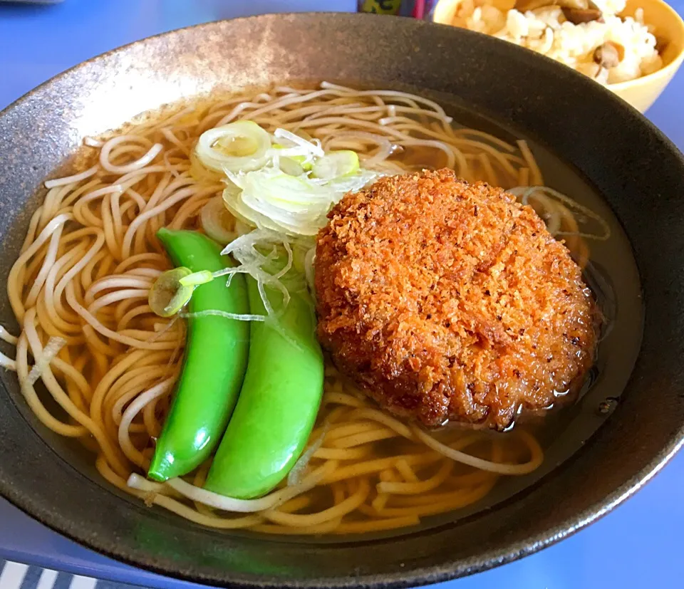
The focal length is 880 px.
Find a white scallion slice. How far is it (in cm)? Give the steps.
Position in the image: (234, 147)
Edges: (194, 151), (270, 143)
Apparent size = sqrt((270 - 194)^2 + (151 - 143)^2) = 76 px
Physical size ≈ 2.6 cm
Depth = focal length * physical size / apparent size = 880 * 2.6 / 76 = 30.1 cm
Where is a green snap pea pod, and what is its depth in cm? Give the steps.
Position in the image: (203, 359)
Edges: (190, 470), (214, 241)
Apparent size = sqrt((214 - 190)^2 + (470 - 241)^2) = 230 px
Physical size ≈ 6.3 cm
Depth = focal length * physical size / apparent size = 880 * 6.3 / 230 = 24.1 cm
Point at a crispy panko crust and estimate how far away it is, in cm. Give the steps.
Position in the image: (452, 300)
Edges: (321, 231), (584, 372)
Apparent size = sqrt((584 - 321)^2 + (372 - 231)^2) = 298 px
Physical size ≈ 8.1 cm
Depth = focal length * physical size / apparent size = 880 * 8.1 / 298 = 23.9 cm
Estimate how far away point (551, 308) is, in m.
0.240
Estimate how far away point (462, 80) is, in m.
0.320
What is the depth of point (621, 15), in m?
0.345
